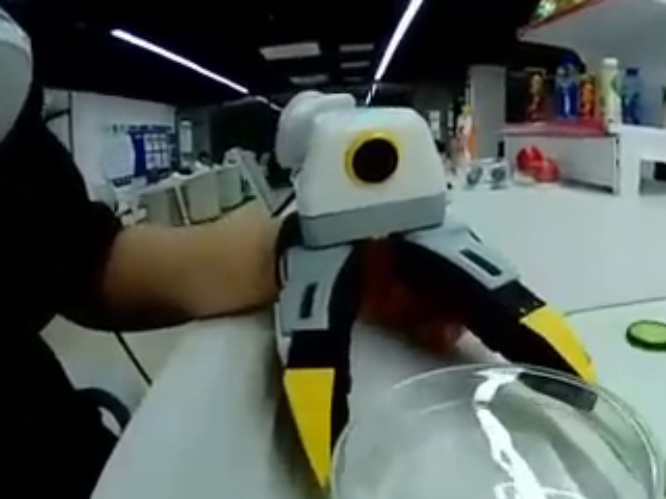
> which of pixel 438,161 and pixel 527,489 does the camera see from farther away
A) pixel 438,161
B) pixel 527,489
A
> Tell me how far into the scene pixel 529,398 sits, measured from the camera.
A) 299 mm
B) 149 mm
B
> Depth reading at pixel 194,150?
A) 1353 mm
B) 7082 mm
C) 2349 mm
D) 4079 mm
B
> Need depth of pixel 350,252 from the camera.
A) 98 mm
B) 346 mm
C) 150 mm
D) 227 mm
D
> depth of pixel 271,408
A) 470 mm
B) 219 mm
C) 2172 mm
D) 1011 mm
B
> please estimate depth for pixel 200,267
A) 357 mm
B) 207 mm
A
